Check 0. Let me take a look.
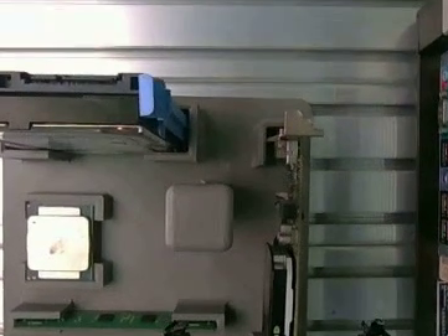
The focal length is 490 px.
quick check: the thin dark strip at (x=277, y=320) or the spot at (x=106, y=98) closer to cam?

spot at (x=106, y=98)

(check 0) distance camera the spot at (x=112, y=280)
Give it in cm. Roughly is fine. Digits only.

35

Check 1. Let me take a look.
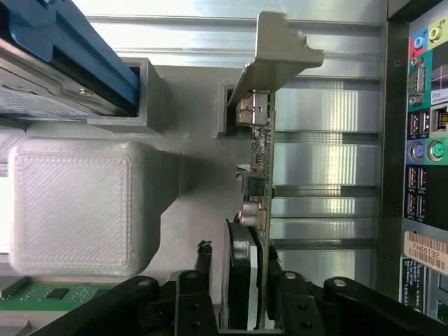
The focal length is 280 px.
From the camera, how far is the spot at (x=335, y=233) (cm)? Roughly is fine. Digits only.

21

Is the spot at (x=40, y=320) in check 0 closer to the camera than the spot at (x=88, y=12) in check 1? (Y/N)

N

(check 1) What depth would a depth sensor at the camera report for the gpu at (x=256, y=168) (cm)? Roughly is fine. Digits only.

14

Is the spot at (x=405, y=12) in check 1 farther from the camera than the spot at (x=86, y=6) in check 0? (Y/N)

N

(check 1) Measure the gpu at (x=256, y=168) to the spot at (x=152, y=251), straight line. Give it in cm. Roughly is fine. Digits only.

9

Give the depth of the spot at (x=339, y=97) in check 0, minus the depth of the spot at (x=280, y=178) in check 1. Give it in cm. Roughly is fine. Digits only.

15

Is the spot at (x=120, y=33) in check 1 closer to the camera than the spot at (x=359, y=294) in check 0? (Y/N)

Y

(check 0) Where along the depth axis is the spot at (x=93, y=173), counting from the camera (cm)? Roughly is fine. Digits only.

35

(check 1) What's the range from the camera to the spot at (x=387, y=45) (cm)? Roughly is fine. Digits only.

18

